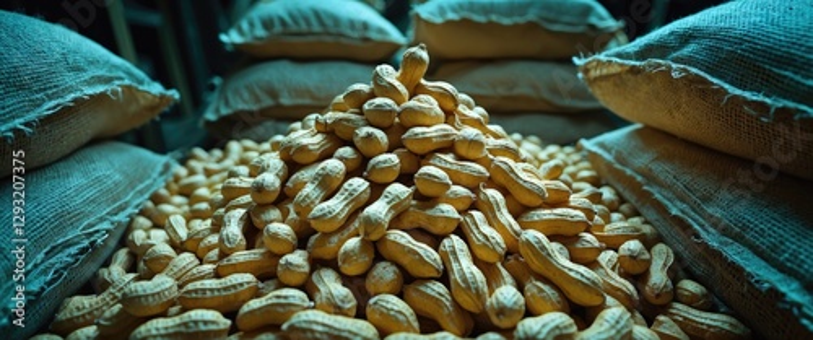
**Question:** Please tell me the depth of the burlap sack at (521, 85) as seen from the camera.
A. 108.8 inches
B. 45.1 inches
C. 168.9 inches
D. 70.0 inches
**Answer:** B.

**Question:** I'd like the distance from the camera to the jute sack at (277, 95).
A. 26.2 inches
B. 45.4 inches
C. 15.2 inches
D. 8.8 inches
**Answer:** B.

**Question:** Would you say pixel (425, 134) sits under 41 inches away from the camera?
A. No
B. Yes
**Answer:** B.

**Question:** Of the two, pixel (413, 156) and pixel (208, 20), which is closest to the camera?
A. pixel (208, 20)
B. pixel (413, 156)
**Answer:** B.

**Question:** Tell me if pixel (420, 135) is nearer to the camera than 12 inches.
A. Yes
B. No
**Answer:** B.

